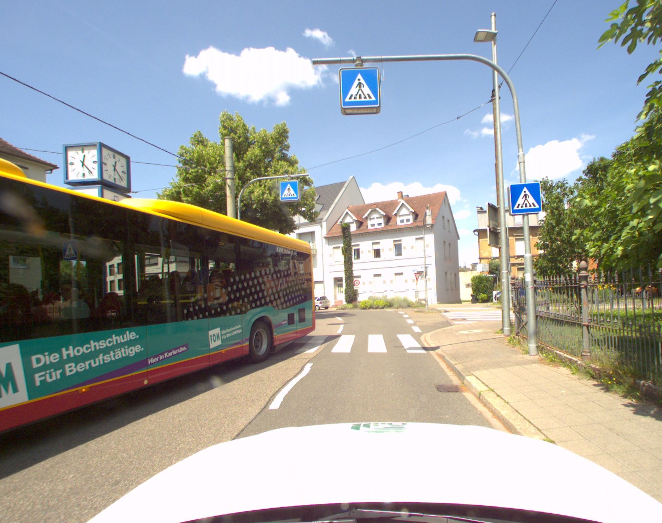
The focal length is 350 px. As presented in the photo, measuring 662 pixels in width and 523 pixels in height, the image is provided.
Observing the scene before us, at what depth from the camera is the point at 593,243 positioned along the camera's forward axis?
5.32 metres

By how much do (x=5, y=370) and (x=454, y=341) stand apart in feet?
29.7

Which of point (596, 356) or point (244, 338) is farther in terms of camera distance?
point (244, 338)

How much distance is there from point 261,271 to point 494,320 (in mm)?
11019

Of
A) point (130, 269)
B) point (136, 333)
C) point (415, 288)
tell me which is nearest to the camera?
point (136, 333)

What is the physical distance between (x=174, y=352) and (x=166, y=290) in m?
2.30

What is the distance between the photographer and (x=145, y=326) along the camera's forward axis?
17.2 ft

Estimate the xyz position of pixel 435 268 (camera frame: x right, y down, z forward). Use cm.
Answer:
(1112, 75, 3553)

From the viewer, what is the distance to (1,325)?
4567 mm

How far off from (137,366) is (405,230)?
1360 inches

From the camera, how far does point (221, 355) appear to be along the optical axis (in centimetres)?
665

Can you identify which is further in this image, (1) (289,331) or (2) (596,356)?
(1) (289,331)

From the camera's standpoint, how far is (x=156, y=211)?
19.2 feet

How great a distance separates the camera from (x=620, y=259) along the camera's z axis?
154 inches

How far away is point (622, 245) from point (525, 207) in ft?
9.64

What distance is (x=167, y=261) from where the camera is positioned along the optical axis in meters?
7.86

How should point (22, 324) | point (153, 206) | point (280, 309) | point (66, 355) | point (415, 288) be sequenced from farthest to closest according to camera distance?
point (415, 288) > point (280, 309) > point (153, 206) > point (22, 324) > point (66, 355)

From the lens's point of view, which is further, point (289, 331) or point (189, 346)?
point (289, 331)

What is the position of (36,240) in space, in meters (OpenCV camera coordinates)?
(-3.28, -0.21, 4.43)

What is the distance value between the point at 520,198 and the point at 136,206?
6.74 meters

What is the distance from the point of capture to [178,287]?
871cm

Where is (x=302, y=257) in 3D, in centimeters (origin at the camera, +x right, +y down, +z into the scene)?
(-76, -9, 1046)

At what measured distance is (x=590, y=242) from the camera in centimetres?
599
